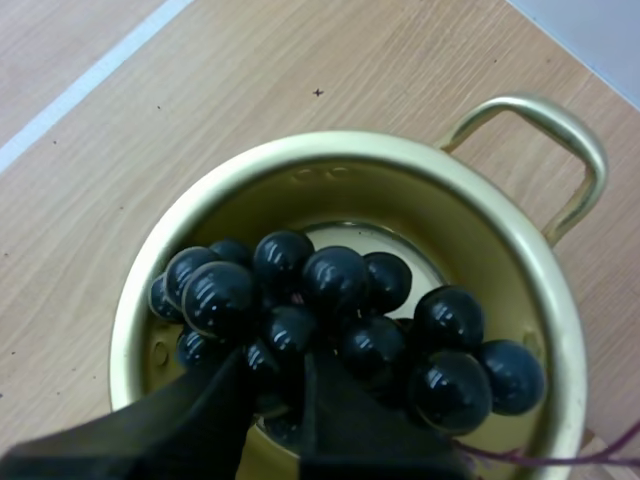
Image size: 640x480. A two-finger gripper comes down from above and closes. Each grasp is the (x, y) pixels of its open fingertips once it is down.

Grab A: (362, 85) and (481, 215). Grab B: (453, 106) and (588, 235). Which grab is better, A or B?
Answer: B

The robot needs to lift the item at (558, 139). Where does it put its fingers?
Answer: [[446, 112], [588, 233]]

